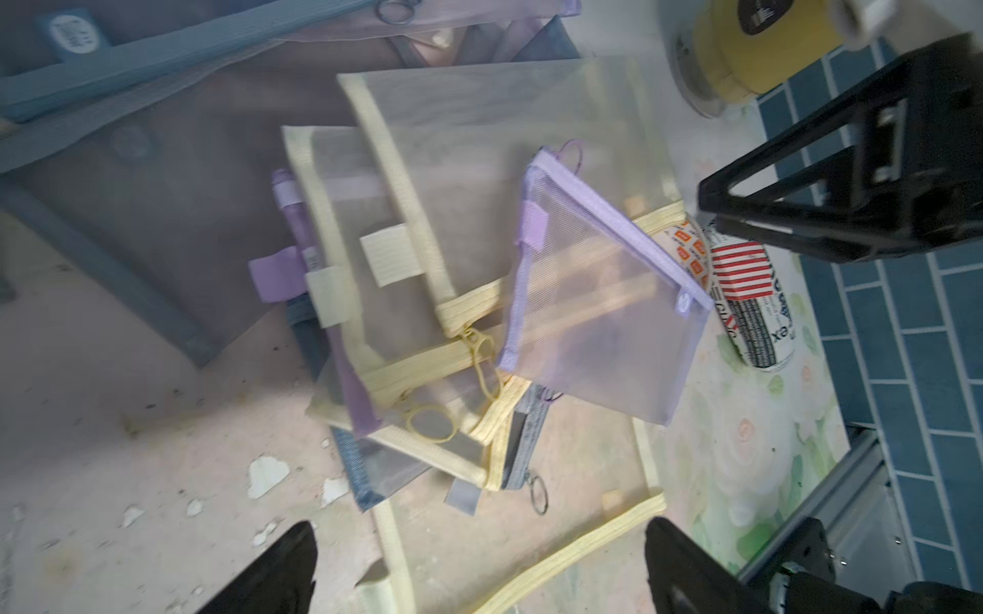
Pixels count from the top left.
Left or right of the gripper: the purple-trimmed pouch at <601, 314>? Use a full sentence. From the hand's current position, the purple-trimmed pouch at <601, 314> is to the right.
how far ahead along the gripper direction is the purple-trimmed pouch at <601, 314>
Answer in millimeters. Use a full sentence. In the gripper's forward direction, the gap from the tips to the purple-trimmed pouch at <601, 314> measures 131 mm.
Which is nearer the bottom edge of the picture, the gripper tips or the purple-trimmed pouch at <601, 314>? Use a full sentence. The gripper tips are closer to the bottom edge than the purple-trimmed pouch at <601, 314>.
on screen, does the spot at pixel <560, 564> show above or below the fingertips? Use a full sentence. The spot at pixel <560, 564> appears below the fingertips in the image.
